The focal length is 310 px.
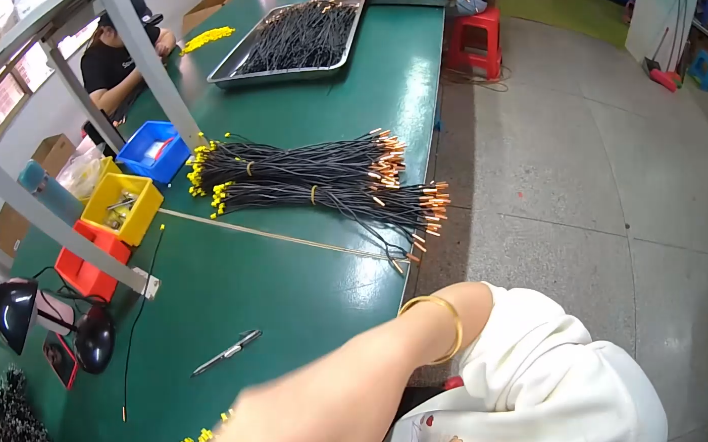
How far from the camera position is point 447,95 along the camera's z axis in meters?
1.696

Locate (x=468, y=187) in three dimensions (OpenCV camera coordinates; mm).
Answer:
(535, -152, 1383)

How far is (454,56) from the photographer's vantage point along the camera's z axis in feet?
5.725

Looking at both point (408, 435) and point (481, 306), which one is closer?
point (481, 306)

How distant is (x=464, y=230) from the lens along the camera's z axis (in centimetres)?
126.9

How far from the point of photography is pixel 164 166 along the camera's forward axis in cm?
59.7

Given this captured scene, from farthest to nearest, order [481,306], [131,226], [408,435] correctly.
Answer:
[131,226]
[408,435]
[481,306]

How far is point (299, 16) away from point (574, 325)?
0.975 meters

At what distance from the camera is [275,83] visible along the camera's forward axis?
2.258 ft

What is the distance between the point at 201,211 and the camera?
20.98 inches

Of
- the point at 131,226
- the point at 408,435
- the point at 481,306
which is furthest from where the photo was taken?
the point at 131,226

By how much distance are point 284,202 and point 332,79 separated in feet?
1.183

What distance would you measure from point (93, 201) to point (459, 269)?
48.79 inches

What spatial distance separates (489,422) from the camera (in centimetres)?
20.3

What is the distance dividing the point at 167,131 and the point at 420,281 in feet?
3.347

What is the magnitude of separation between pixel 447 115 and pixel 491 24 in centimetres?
69.1

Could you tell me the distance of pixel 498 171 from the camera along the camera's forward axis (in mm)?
1385

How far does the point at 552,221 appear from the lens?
49.08 inches

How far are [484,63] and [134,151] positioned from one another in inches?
83.03

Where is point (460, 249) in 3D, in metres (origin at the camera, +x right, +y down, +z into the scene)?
(0.439, 0.120, 1.229)

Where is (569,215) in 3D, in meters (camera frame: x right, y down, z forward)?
(1.069, -0.020, 1.269)

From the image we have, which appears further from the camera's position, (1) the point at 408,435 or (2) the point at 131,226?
(2) the point at 131,226
